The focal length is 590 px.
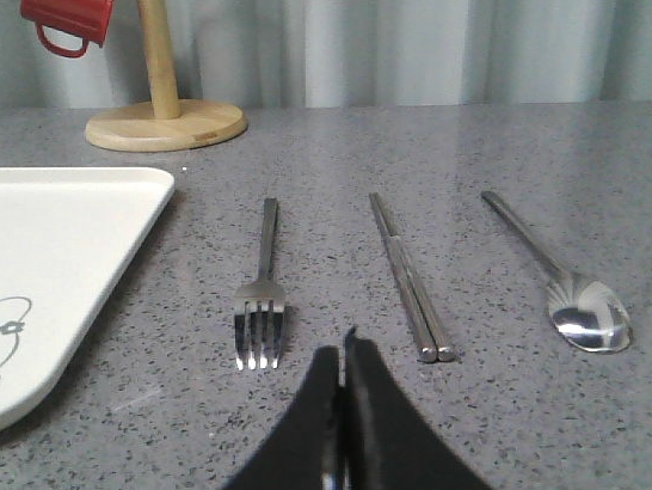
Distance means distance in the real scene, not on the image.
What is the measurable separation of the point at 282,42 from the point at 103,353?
0.462 meters

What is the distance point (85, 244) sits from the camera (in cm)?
35.7

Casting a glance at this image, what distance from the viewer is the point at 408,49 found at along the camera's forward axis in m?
0.634

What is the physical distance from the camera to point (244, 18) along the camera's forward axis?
0.621 m

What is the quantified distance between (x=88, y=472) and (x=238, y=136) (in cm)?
39.5

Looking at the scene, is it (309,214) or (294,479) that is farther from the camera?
(309,214)

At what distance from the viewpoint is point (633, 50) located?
0.645 metres

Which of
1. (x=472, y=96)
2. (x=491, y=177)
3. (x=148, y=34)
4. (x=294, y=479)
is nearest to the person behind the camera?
(x=294, y=479)

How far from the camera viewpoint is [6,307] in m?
0.297

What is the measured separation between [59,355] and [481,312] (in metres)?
0.191

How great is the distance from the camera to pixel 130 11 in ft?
2.032

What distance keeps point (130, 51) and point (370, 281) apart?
0.459 metres

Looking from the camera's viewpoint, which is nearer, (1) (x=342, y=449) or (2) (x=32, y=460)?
(1) (x=342, y=449)

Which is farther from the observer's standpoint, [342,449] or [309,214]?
[309,214]

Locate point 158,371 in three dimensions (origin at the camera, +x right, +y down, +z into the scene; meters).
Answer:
(-0.071, 0.053, 0.254)

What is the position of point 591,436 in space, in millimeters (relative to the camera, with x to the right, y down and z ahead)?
(97, 70, 217)

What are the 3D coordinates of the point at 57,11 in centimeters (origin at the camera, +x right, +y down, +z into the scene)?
(-22.1, -19.3, 48.8)

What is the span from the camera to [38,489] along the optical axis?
0.662ft

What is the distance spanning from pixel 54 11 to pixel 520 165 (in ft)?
1.322

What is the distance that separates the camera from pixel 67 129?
22.95 inches

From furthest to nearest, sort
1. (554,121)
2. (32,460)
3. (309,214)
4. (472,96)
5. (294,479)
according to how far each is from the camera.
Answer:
1. (472,96)
2. (554,121)
3. (309,214)
4. (32,460)
5. (294,479)

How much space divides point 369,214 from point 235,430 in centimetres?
20.4

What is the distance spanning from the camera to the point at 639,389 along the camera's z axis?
240 mm
